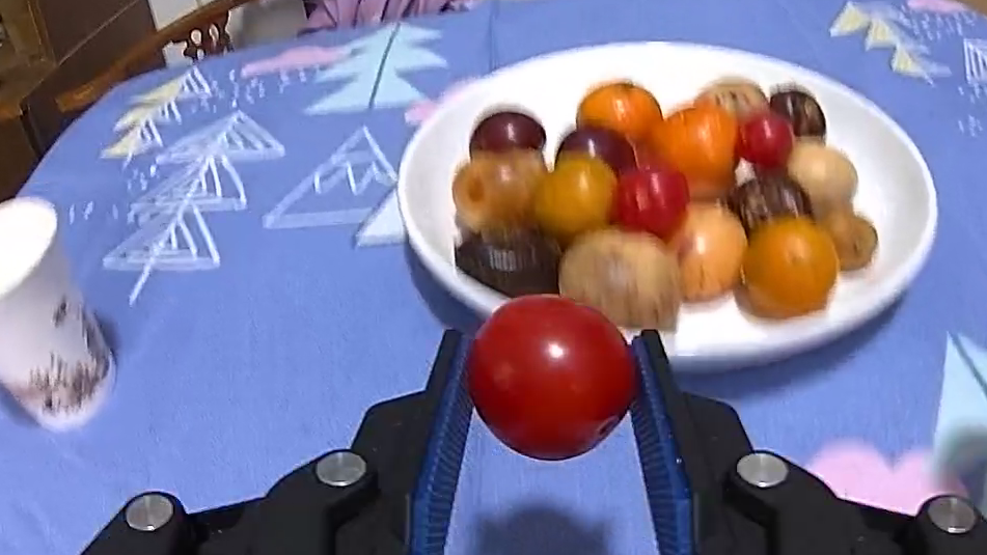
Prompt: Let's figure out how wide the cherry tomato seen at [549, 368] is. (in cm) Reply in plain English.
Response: 2.9 centimetres or so.

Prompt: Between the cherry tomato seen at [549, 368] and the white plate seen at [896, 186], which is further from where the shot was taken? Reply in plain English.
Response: I think the white plate.

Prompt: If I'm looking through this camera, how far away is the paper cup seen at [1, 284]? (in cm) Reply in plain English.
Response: Close to 18.3 centimetres.

